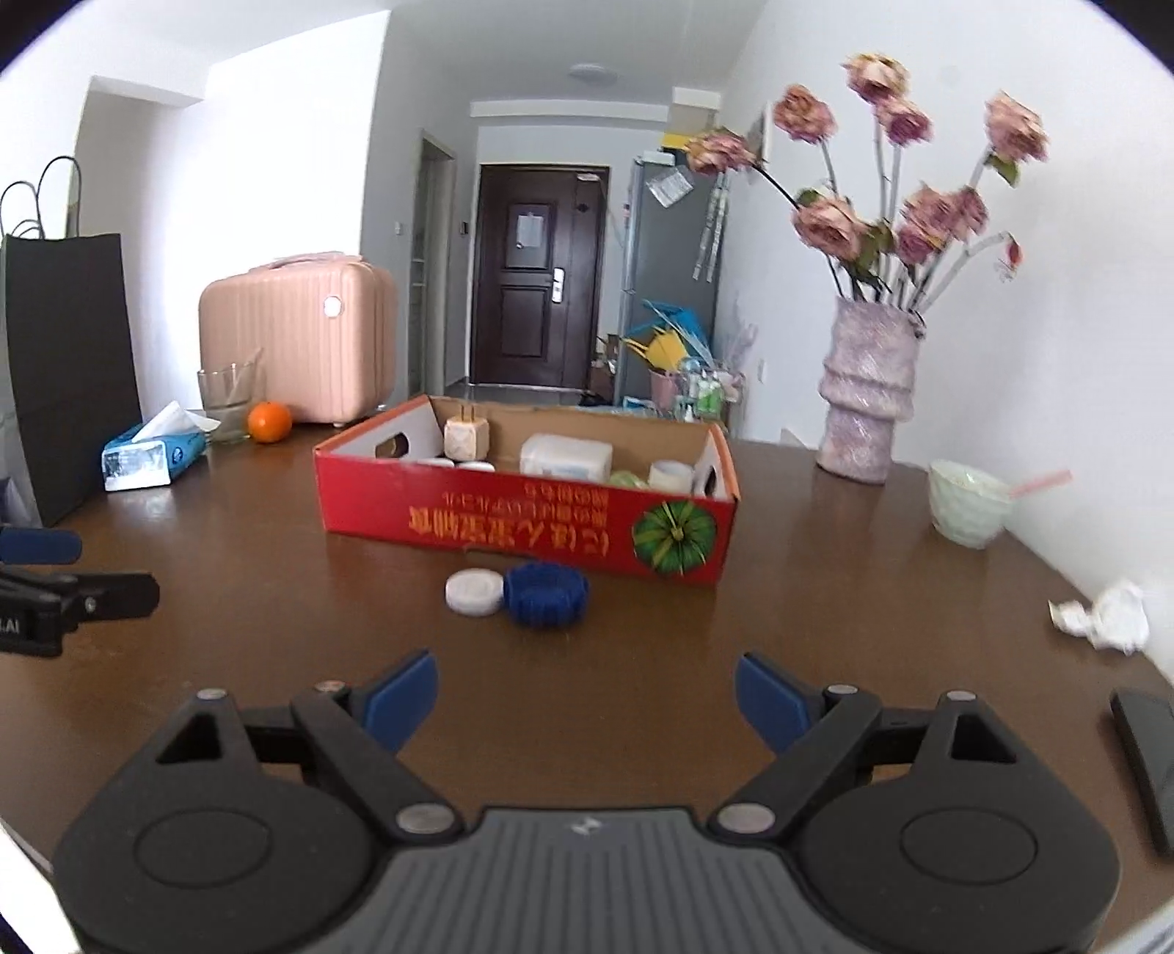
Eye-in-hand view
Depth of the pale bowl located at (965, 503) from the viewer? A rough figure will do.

~48 centimetres

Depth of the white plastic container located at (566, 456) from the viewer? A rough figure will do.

~53 centimetres

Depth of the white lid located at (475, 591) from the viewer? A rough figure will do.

~34 centimetres

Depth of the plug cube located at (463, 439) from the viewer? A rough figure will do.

~56 centimetres

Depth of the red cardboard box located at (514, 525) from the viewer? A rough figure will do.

~39 centimetres

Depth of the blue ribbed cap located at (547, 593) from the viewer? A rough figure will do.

~33 centimetres

